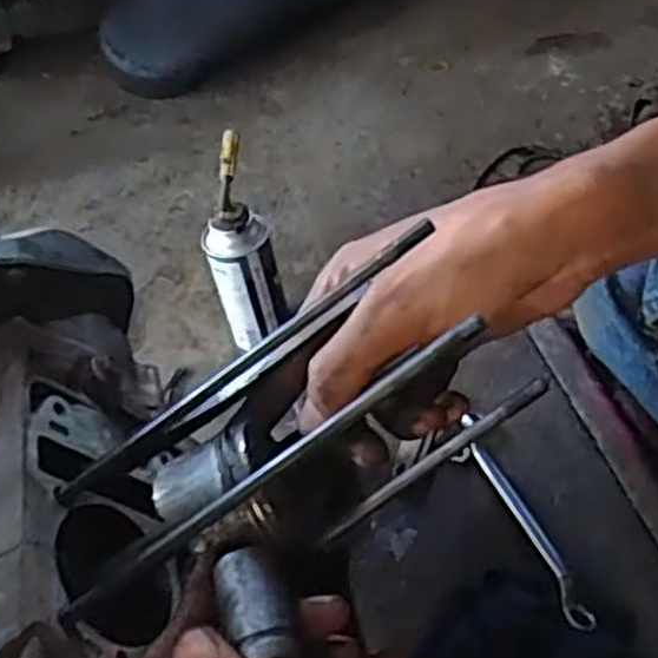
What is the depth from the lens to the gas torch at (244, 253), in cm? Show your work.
Edges: (223, 131), (284, 321)
True span across the line of sight ≈ 21.0 cm
Span in the image = √((284 - 223)² + (321 - 131)²) = 200 px
Focal length ≈ 830 px
Depth = focal length × true span / span in the image = 830 × 21.0 / 200 = 87.2 cm
